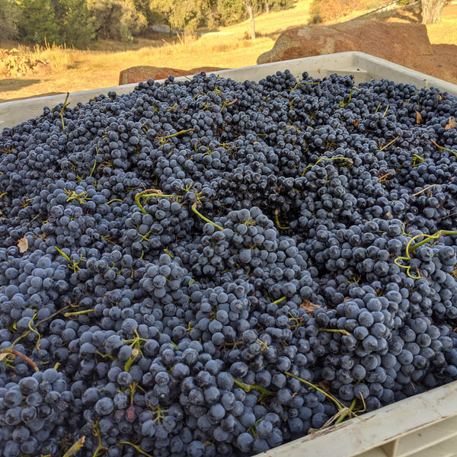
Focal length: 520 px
So how far away from us is the rock near column 352, row 41 in this picture?
A: 0.96 m B: 2.01 m C: 4.21 m D: 0.46 m
Answer: C
Distance of pixel column 78, row 145 relative to pixel column 86, row 137?
A: 0.09 m B: 0.06 m C: 0.04 m D: 0.03 m
Answer: B
Depth to pixel column 351, row 243, please.
A: 1.32 m B: 0.80 m C: 2.19 m
Answer: C
Does the camera see pixel column 280, row 356 at a greater distance than pixel column 86, row 137?
A: No B: Yes
Answer: A
how far away is pixel column 78, row 145 from the camera in this shot
A: 10.88 m B: 22.26 m C: 5.32 m D: 2.60 m
Answer: D
